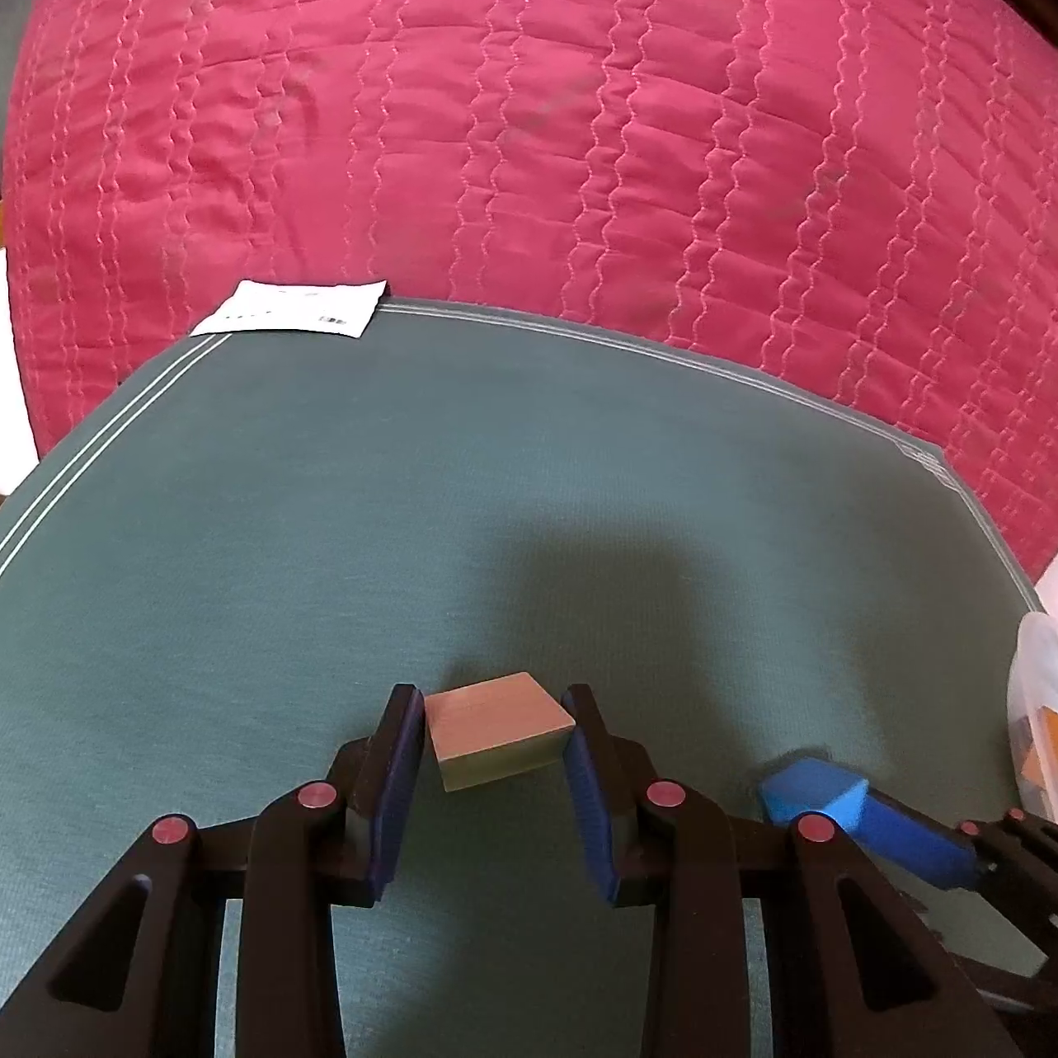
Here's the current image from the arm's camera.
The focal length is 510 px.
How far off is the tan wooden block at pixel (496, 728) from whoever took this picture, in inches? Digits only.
4
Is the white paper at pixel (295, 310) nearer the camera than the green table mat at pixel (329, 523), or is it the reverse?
green table mat
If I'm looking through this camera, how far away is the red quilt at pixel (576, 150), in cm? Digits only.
31
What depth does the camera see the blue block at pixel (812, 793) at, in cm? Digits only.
13
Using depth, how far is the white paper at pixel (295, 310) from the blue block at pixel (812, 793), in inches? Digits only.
17
